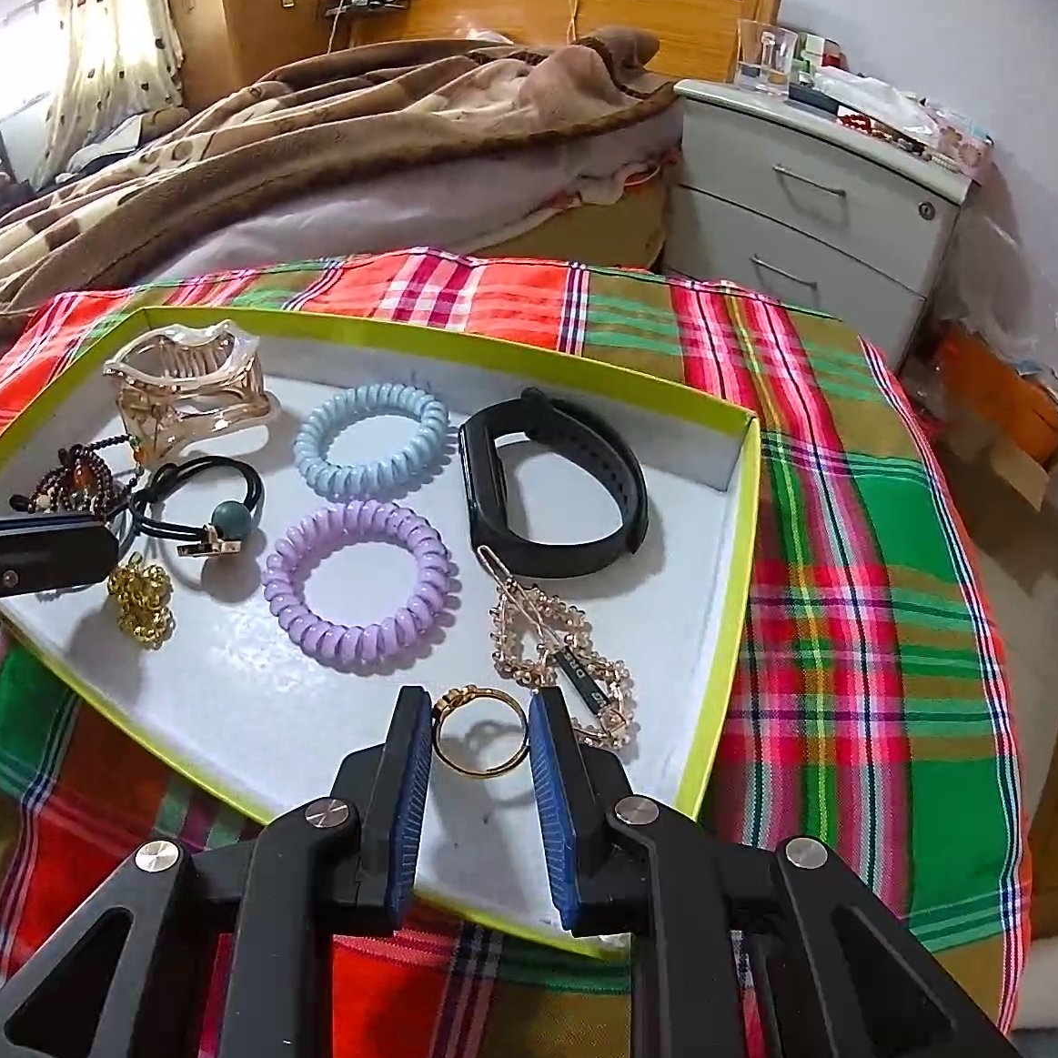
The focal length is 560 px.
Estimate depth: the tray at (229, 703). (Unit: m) I'd say 0.139 m.
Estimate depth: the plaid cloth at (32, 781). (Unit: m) I'd say 0.125 m.
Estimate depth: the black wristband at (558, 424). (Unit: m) I'd say 0.176 m.
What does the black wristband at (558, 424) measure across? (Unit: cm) About 5.2 cm across.
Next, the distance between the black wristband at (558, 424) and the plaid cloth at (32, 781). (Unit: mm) Just about 208 mm.
